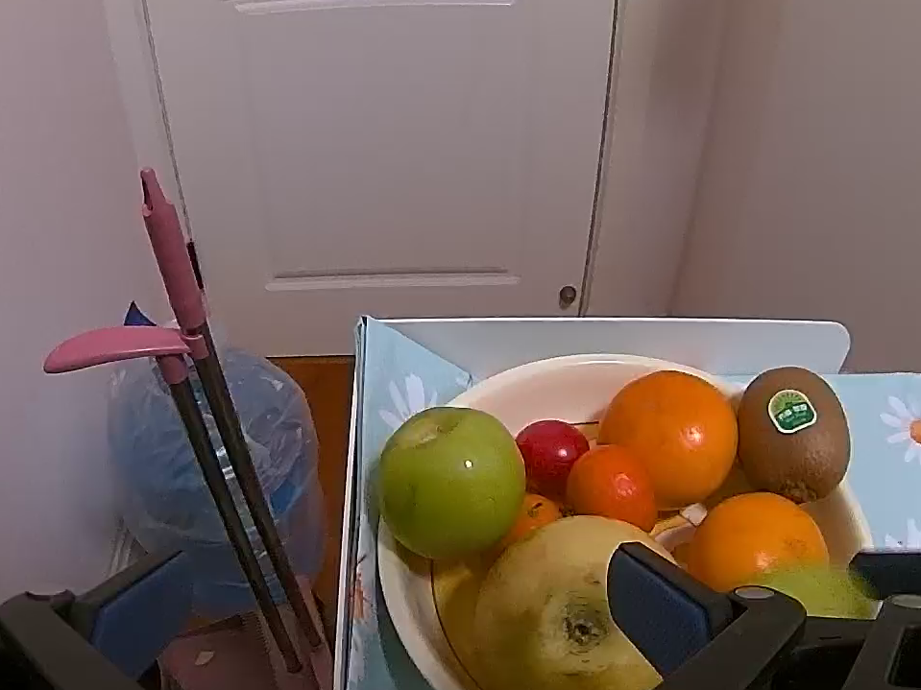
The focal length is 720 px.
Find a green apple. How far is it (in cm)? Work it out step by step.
Position in the image: (448, 474)
Edges: (451, 407), (451, 558)
Apparent size = 558 - 407 = 151 px
Actual size ≈ 5.2 cm
Depth = focal length · actual size / apparent size = 720 · 5.2 / 151 = 24.8 cm
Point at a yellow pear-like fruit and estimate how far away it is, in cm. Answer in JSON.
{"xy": [555, 660], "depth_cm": 19.5}
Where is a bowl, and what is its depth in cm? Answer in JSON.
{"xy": [427, 596], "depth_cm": 25.2}
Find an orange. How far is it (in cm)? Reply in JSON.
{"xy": [673, 417], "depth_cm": 27.4}
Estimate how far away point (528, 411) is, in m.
0.323
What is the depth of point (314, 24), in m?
1.032
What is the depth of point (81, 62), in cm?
92.9
